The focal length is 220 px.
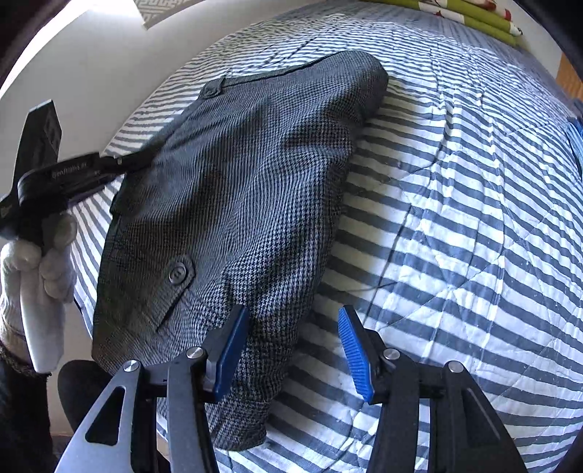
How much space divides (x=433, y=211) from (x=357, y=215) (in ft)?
0.222

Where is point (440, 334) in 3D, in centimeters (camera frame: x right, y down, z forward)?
(10.7, 6.1, 12.8)

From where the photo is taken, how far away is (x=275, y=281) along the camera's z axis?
0.423ft

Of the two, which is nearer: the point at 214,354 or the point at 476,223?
the point at 214,354

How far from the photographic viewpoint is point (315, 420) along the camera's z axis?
13.2 cm

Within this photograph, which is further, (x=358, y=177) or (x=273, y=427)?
(x=358, y=177)

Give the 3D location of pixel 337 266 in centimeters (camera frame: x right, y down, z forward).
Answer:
(3.4, 1.2, 16.7)

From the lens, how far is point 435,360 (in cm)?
12.2

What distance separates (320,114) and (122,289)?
10.37 inches

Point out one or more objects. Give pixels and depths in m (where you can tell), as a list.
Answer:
- pocket button (177, 273): 0.185 m
- white wall (91, 73)
- blue-and-white striped quilt (455, 218): 0.153 m

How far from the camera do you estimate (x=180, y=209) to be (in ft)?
0.645

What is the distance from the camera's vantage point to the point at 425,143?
18.3 centimetres

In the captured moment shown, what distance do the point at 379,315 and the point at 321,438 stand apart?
0.348 ft

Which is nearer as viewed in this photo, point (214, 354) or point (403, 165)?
point (214, 354)

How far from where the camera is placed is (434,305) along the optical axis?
13.7cm

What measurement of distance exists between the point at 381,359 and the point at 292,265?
7.3 centimetres

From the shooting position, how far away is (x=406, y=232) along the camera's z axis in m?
0.161

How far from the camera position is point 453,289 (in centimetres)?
13.6
